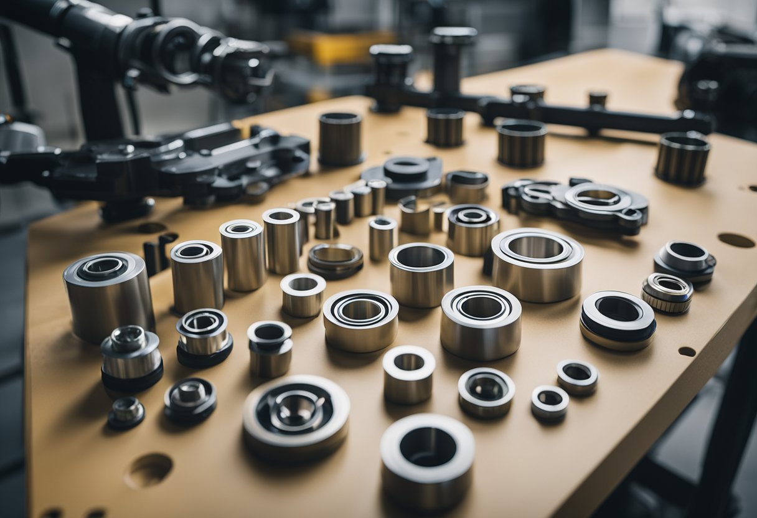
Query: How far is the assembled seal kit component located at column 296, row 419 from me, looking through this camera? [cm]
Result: 53.9
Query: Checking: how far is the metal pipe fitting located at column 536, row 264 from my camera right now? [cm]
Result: 65.5
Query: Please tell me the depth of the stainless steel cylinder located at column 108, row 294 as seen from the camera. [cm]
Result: 60.0
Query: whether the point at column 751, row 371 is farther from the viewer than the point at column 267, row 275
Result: yep
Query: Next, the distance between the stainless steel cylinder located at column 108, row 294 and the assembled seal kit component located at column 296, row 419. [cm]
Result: 15.5
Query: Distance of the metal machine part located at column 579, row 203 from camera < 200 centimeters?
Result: yep
